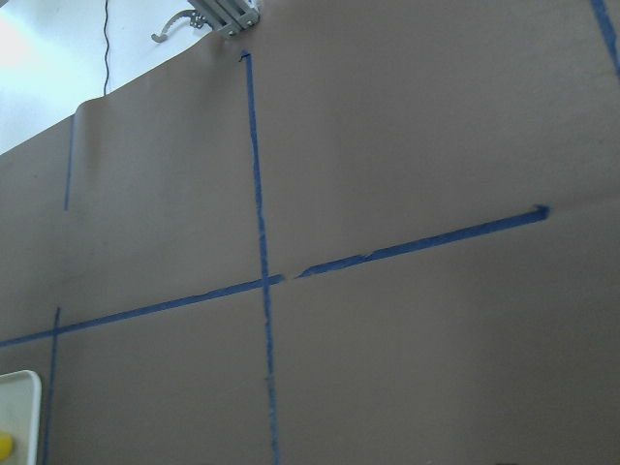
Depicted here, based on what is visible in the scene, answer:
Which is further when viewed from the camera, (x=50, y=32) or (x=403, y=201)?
(x=50, y=32)

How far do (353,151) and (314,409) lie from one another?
28.5 centimetres

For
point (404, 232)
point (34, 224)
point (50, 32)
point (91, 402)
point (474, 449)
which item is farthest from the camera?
point (50, 32)

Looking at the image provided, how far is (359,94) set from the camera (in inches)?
20.90

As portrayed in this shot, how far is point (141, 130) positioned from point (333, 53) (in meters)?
0.344

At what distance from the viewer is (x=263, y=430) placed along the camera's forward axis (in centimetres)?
48.7

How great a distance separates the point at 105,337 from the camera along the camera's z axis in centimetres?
64.7

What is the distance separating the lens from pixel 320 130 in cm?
54.7

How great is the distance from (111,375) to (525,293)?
1.767ft

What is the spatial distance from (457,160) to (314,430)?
0.312 meters

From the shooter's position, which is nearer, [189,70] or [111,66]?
[189,70]

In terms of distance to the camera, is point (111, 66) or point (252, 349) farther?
point (111, 66)

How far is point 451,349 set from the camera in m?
0.414

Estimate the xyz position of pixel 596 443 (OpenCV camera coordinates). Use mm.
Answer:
(222, 165, 346)

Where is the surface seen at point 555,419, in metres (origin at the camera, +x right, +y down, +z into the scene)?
(0.198, 0.153, 0.362)

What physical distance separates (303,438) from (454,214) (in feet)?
0.904

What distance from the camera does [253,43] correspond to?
0.641 meters

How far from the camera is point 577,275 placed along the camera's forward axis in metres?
0.379

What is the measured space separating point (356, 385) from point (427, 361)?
0.077 m

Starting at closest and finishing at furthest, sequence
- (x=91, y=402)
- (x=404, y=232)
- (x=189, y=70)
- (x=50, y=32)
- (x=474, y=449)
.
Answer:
(x=474, y=449)
(x=404, y=232)
(x=91, y=402)
(x=189, y=70)
(x=50, y=32)

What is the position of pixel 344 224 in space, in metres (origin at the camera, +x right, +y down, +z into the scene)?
(0.037, -0.008, 0.500)

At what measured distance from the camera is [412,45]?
0.512 meters

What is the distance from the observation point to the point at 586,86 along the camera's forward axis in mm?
411
